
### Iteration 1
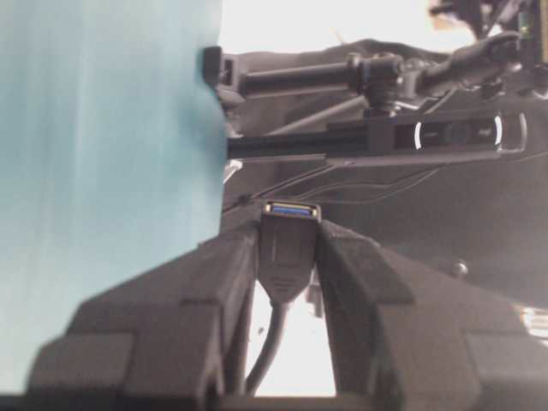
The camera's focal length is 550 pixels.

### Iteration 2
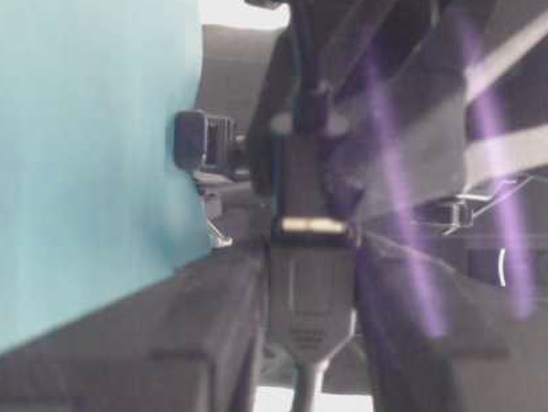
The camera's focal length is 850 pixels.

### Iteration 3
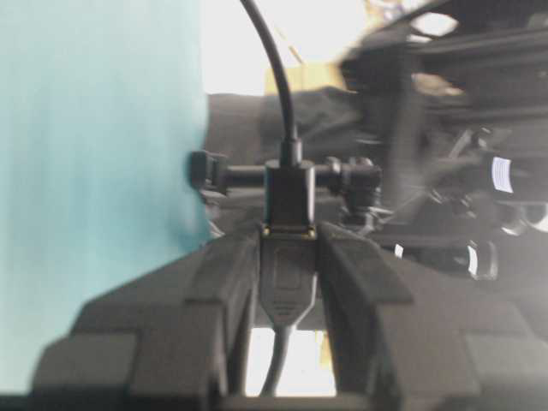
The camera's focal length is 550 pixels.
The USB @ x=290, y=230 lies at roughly 15.6 cm from the camera.
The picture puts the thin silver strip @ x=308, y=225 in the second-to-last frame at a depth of 15.5 cm.
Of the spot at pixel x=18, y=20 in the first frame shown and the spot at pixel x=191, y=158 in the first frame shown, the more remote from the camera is the spot at pixel x=191, y=158 in the first frame shown.
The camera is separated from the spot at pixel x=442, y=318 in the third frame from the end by 7.7 cm.
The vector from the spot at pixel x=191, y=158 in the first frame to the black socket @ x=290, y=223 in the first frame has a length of 34.8 cm.
